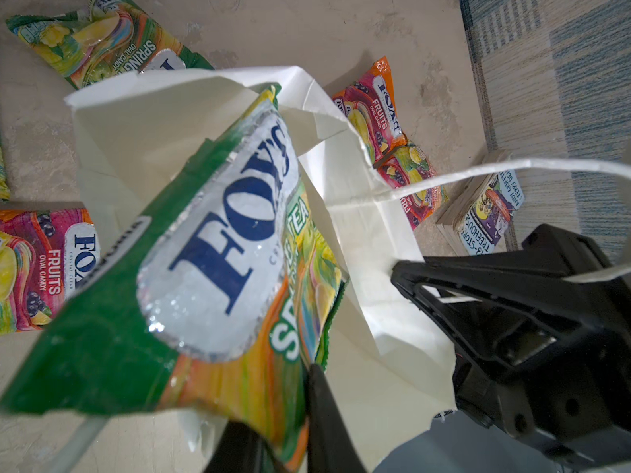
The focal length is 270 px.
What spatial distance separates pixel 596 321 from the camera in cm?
13.0

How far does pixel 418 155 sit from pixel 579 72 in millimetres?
286

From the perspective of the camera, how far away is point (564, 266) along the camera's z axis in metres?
0.151

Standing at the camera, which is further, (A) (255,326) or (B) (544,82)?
(B) (544,82)

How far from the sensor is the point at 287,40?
15.43 inches

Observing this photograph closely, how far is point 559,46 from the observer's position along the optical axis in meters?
0.495

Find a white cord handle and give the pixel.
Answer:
(495, 171)

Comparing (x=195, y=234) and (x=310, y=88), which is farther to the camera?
(x=310, y=88)

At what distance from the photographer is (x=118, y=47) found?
25.9 cm

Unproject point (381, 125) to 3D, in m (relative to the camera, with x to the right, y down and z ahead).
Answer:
(0.100, -0.164, 0.431)

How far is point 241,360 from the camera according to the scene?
0.062 meters

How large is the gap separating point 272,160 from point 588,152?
2.136ft

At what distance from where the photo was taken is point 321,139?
5.51 inches

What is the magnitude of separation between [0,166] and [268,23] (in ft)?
1.224

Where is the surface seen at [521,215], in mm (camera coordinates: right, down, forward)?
(441, -44, 636)

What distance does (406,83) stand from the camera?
49.5 cm

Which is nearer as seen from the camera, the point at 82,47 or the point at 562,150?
the point at 82,47
